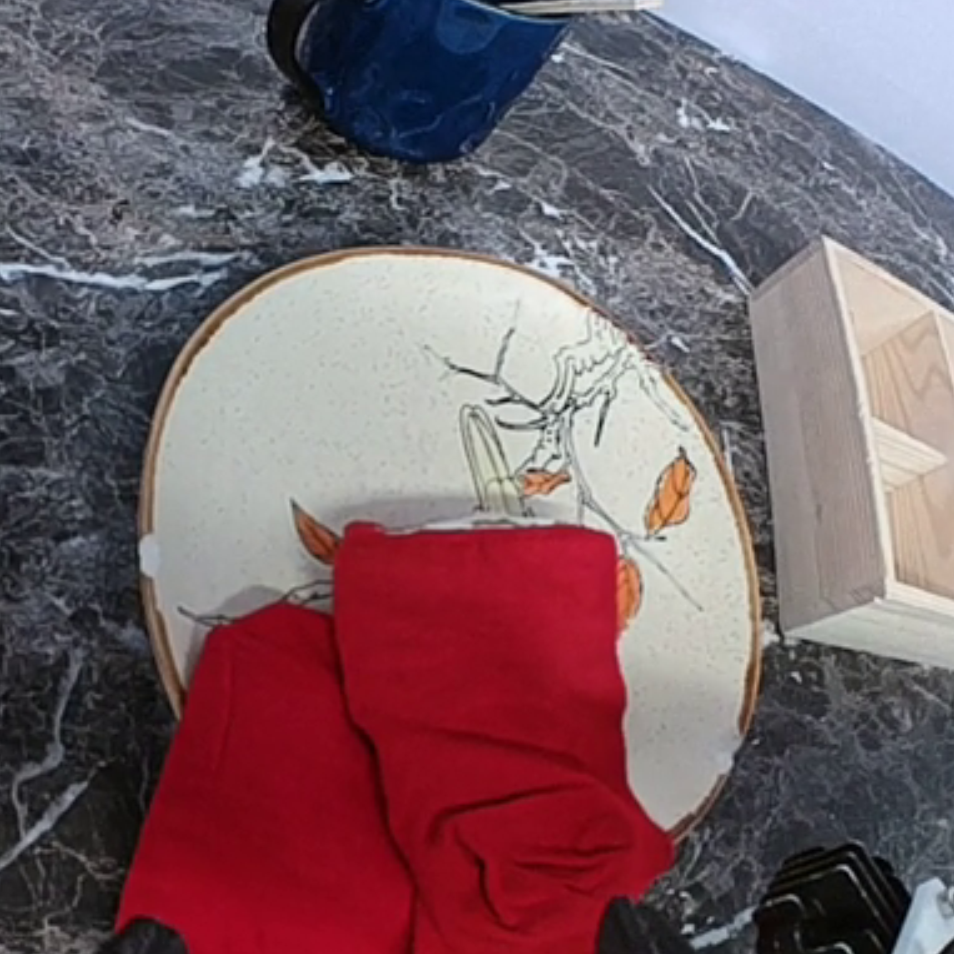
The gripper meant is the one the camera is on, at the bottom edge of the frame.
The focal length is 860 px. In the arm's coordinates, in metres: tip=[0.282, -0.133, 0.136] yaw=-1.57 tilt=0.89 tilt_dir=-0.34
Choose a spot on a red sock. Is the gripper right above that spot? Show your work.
Red sock: pixel (485, 693)
Going straight down, the gripper lands at: (211, 893)
Gap right in the picture ≈ 0.070 m
Gap up in the picture ≈ 0.052 m
Picture right, in the arm's axes = (cos(yaw), sin(yaw)) = (cos(-1.57), sin(-1.57)) = (0.001, -1.000)
Picture up, in the arm's axes = (-sin(yaw), cos(yaw)) = (1.000, 0.001)
Move = gap right * picture right + gap up * picture up = 0.070 * (0.001, -1.000) + 0.052 * (1.000, 0.001) = (0.052, -0.070) m
Goal = tip + move = (0.282, -0.133) + (0.052, -0.070) = (0.334, -0.203) m
Length of the move = sqrt(0.052^2 + (-0.070)^2) = 0.087 m
Lined up (within 0.02 m)? 0.087 >= 0.02, so no
